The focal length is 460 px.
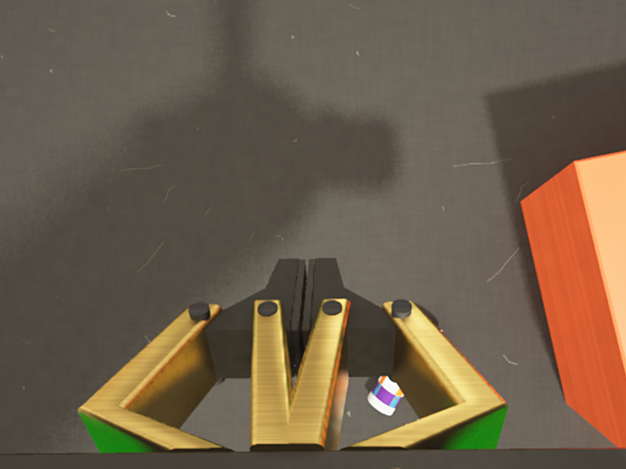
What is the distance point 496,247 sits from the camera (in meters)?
0.233

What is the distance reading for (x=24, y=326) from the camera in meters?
0.292

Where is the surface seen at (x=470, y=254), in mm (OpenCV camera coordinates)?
(83, 10, 235)

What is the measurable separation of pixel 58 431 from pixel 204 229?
149 mm

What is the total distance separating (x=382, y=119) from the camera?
9.95 inches

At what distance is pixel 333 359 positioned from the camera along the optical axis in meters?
0.088

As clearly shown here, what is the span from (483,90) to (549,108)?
3.5 cm

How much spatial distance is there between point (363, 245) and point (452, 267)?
49mm

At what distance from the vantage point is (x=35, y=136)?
304 millimetres

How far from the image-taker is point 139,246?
11.00 inches

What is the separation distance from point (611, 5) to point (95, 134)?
0.304 meters

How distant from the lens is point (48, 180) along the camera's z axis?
0.298 m

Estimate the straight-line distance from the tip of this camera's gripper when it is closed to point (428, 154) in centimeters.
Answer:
14.7

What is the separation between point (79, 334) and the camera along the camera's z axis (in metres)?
0.283

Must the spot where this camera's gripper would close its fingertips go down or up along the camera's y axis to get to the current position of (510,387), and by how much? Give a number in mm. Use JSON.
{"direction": "down", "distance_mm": 64}

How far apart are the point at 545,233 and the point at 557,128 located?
2.66 inches

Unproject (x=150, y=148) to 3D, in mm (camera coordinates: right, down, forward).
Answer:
(-98, -53, 284)

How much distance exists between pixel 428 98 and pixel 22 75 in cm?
26.2

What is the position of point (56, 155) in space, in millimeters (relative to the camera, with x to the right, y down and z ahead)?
(-162, -50, 299)

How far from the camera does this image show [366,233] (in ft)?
0.817
